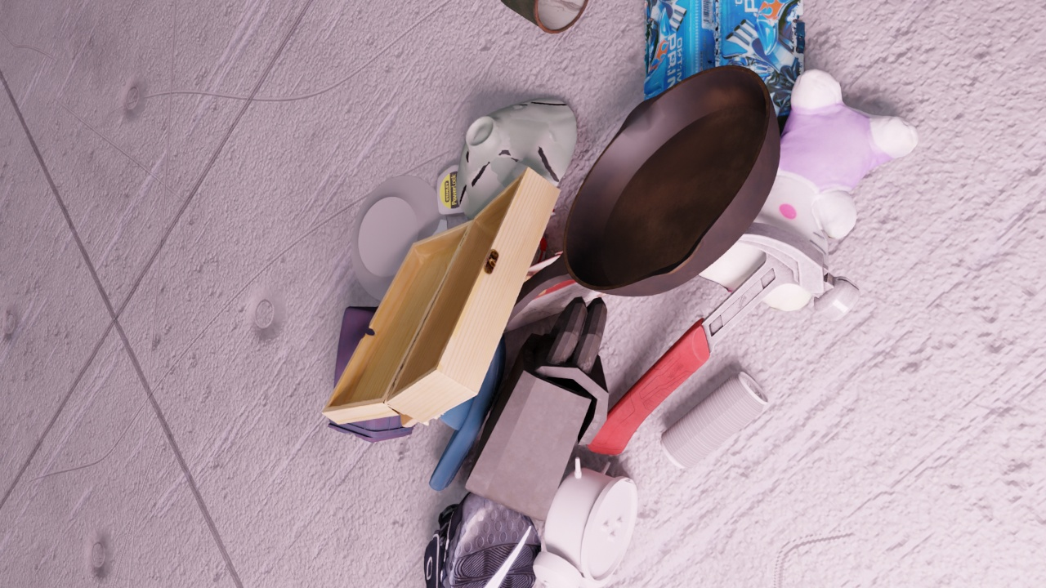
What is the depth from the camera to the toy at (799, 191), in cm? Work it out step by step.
Opposite edges: (834, 78), (730, 291)
Real size across the view ≈ 21.6 cm
Size in the image = √((834 − 730)² + (291 − 78)²) = 237 px
Focal length ≈ 750 px
Distance from the camera = focal length × real size / size in the image = 750 × 21.6 / 237 = 68.4 cm
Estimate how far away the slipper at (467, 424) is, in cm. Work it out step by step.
Opposite edges: (501, 340), (431, 488)
Real size across the view ≈ 18.9 cm
Size in the image = √((501 − 431)² + (488 − 340)²) = 164 px
Distance from the camera = focal length × real size / size in the image = 750 × 18.9 / 164 = 86.4 cm
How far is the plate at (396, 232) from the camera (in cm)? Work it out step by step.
Opposite edges: (433, 187), (354, 272)
Real size across the view ≈ 15.6 cm
Size in the image = √((433 − 354)² + (272 − 187)²) = 116 px
Distance from the camera = focal length × real size / size in the image = 750 × 15.6 / 116 = 100.9 cm
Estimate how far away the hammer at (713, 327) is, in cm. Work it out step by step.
Opposite edges: (796, 234), (596, 453)
Real size across the view ≈ 27.9 cm
Size in the image = √((796 − 596)² + (453 − 234)²) = 297 px
Distance from the camera = focal length × real size / size in the image = 750 × 27.9 / 297 = 70.5 cm
